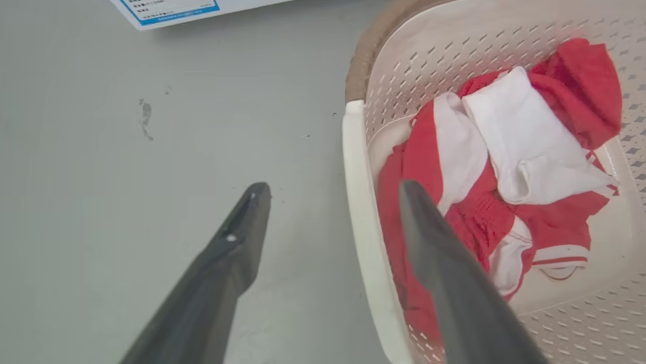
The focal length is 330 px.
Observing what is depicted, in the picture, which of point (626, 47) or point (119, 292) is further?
point (119, 292)

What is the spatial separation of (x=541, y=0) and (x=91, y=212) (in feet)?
1.360

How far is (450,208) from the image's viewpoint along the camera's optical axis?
246 mm

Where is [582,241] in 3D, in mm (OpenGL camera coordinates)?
(226, -53, -270)

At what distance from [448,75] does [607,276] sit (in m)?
0.241

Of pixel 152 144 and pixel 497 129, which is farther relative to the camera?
pixel 152 144

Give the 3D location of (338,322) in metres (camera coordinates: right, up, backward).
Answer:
(0.014, -0.125, -0.295)

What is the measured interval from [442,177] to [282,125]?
16.5 cm

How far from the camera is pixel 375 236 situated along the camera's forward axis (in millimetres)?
144

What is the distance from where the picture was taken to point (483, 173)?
0.795ft

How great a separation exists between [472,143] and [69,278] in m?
0.381

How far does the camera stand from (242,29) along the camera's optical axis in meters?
0.346

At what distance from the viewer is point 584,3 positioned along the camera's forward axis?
19.5 cm

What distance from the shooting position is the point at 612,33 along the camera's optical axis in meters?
0.221

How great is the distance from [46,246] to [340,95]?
1.060 feet

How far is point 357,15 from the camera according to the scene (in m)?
0.334

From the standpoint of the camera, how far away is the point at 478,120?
0.237 metres

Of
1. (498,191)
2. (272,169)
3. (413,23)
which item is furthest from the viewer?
(272,169)

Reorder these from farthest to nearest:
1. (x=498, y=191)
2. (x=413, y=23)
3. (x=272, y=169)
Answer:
(x=272, y=169) > (x=498, y=191) > (x=413, y=23)

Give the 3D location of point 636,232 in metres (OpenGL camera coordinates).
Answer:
(0.297, -0.049, -0.285)

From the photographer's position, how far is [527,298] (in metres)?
0.279

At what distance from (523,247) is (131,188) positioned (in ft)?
1.162

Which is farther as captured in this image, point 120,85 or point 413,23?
point 120,85
